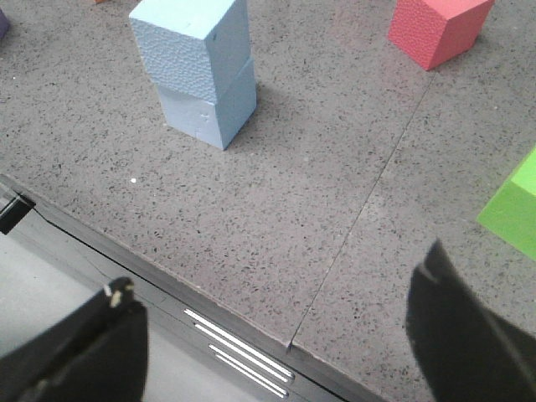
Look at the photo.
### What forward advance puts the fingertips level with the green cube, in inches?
6.8 inches

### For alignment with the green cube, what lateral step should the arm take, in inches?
right by 6.6 inches

